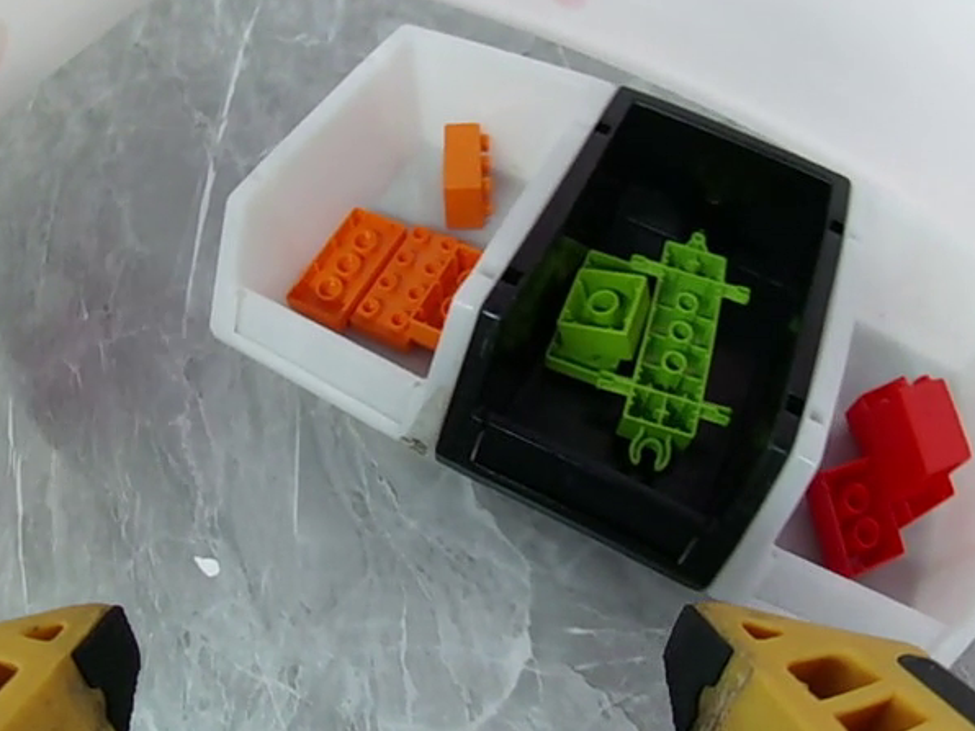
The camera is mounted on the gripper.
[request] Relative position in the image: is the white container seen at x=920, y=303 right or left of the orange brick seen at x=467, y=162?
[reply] Right.
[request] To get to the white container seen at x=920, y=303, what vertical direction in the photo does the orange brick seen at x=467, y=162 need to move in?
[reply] Down.
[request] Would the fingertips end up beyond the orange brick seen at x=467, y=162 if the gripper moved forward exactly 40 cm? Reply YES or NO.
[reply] YES.
